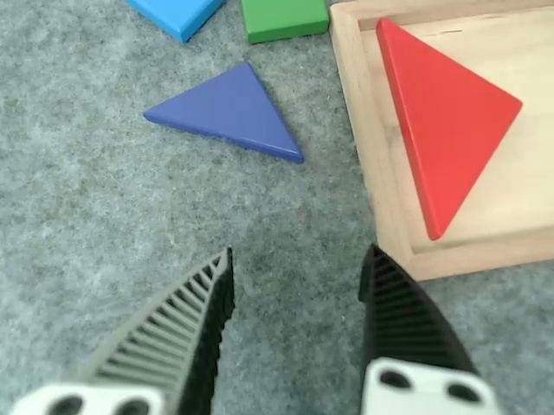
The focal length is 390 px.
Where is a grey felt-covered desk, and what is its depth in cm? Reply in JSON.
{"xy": [105, 217], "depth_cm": 12.4}
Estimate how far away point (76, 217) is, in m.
0.123
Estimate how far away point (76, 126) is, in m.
0.131
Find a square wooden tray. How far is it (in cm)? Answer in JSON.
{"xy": [368, 165], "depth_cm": 12.3}
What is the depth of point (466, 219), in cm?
12.4
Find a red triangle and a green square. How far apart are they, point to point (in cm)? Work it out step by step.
Red triangle: at (441, 121), depth ≈ 12.8 cm
Green square: at (281, 17), depth ≈ 13.8 cm
Difference across the image ≈ 6.4 cm
Depth difference = 13.8 - 12.8 = 1.0 cm
Distance = √(difference across the image² + depth difference²) = √(6.4² + 1.0²) = 6.5 cm
